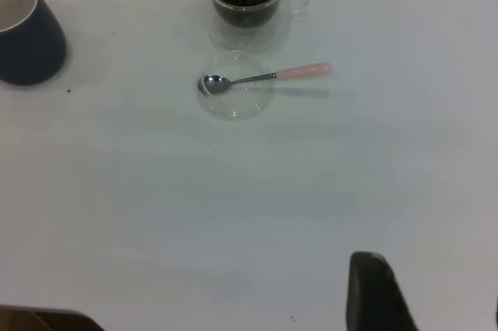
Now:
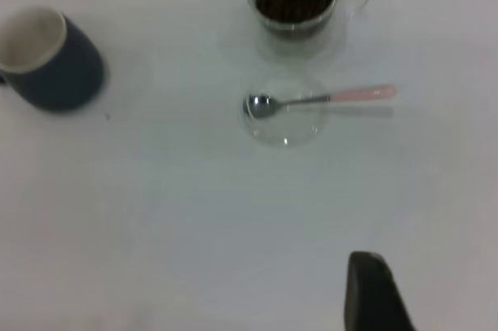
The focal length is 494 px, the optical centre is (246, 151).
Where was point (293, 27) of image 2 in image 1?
[244, 8]
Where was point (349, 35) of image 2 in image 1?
[292, 29]
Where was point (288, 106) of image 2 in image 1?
[239, 84]
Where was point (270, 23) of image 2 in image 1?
[225, 5]
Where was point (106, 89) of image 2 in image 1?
[67, 67]
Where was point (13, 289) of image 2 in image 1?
out of view
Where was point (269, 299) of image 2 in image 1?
[220, 247]
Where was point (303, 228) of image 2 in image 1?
[252, 186]
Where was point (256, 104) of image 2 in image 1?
[210, 81]
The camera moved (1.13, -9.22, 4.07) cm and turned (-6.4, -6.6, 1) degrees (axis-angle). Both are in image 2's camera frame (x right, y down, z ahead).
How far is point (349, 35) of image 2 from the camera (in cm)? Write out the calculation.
In image 1: (292, 29)
Lens distortion: small
With the camera's turn undone = (292, 29) rotated by (6.4, 6.6, -1) degrees = (350, -36)
Parallax in y = -36 - 35 = -71 px
Pixels from centre = -36 - 151 = -187 px
Depth = (focal length * move down - pixels from centre * move ahead) / parallax = (494 * (-9.22) - (-187) * 4.07) / (-71) = (-4554.68 - (-761.09)) / (-71) = -3793.59 / (-71) = 53.4 cm
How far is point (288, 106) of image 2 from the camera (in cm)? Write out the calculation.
In image 1: (239, 84)
Lens distortion: small
With the camera's turn undone = (239, 84) rotated by (6.4, 6.6, -1) degrees = (295, 26)
Parallax in y = 26 - 106 = -80 px
Pixels from centre = 26 - 151 = -125 px
Depth = (focal length * move down - pixels from centre * move ahead) / parallax = (494 * (-9.22) - (-125) * 4.07) / (-80) = (-4554.68 - (-508.75)) / (-80) = -4045.93 / (-80) = 50.6 cm
